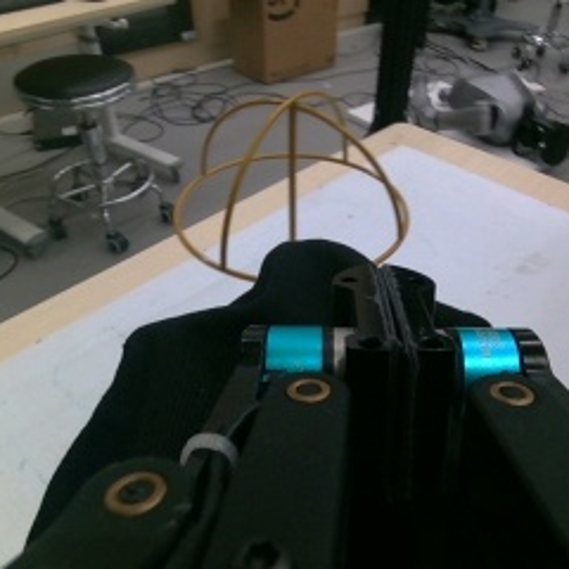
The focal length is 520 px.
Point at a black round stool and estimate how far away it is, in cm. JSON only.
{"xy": [79, 81], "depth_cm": 137.8}
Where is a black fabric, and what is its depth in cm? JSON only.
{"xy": [181, 349], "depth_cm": 17.9}
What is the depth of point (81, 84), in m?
1.362
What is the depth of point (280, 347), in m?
0.092
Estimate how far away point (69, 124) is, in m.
2.132
